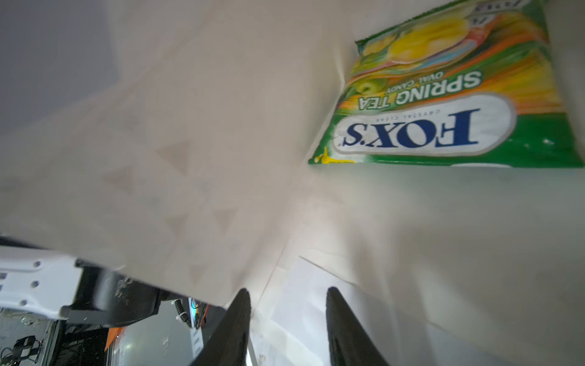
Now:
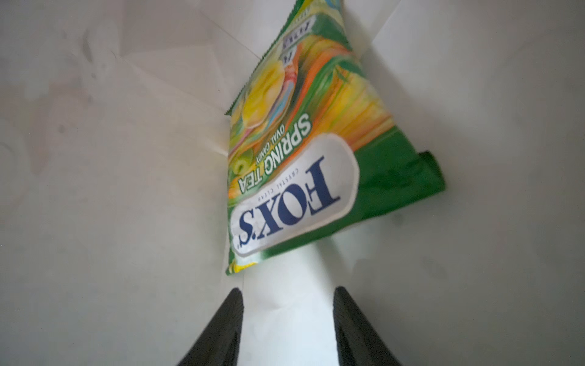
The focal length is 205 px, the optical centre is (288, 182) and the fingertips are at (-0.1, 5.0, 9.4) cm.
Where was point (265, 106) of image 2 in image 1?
[425, 51]
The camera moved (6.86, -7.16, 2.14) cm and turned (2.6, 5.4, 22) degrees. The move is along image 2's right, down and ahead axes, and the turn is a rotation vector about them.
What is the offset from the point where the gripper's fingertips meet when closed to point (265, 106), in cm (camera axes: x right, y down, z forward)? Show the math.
In image 1: (425, 51)
Lens distortion: small
Corrected for the turn = (425, 51) rotated by (-2.6, -5.4, -22) degrees = (344, 34)
Disparity in x = 344 − 265 = 79 px
Pixels from centre = 344 − 288 = 56 px
Depth = (focal length × move right − pixels from centre × move ahead) ÷ disparity = (205 × 6.86 − 56 × 2.14) ÷ 79 = (1406.3 − 119.84) ÷ 79 = 1286.46 ÷ 79 = 16.3 cm
Right of the camera ≈ -1.8 cm
Down from the camera ≈ -5.6 cm
From the fingertips = (right, down, depth) − fingertips = (-1.8, -5.6, 16.3) − (-0.1, 5.0, 9.4) = (-1.7, -10.6, 6.9) cm
If I closed now, would that point be between the fingertips? no
